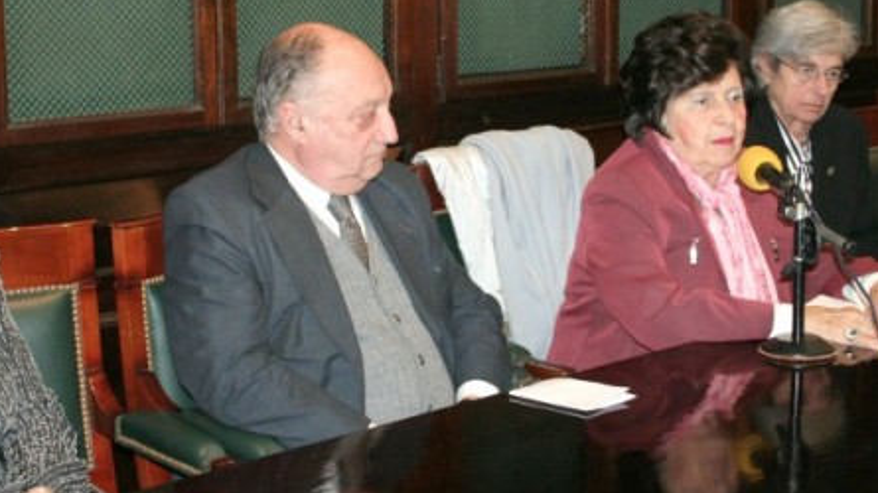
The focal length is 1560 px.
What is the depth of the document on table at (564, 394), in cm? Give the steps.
Edge pixels: (520, 386), (627, 405)
Real size across the line of sight ≈ 17.0 cm
Apparent size = sqrt((627 - 520)^2 + (405 - 386)^2) = 109 px
Distance = focal length * real size / apparent size = 1560 * 17.0 / 109 = 243.3 cm
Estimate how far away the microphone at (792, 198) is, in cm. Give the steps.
Edge pixels: (744, 148), (851, 254)
Real size across the line of sight ≈ 26.8 cm
Apparent size = sqrt((851 - 744)^2 + (254 - 148)^2) = 151 px
Distance = focal length * real size / apparent size = 1560 * 26.8 / 151 = 276.9 cm
